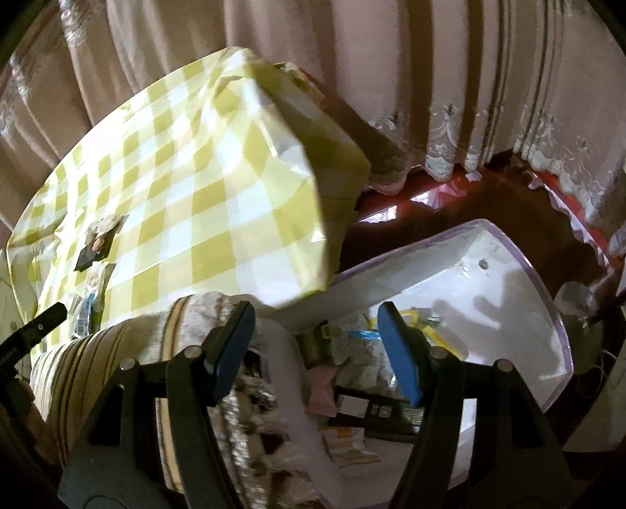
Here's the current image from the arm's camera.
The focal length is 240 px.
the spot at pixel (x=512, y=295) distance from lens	23.6 centimeters
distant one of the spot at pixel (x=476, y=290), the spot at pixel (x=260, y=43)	The spot at pixel (x=260, y=43)
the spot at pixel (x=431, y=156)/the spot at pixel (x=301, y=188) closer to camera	The spot at pixel (x=301, y=188)
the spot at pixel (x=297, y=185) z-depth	25.9 centimeters
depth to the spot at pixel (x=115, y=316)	23.5 centimeters
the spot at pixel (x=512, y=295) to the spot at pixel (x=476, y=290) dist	7.2 centimeters
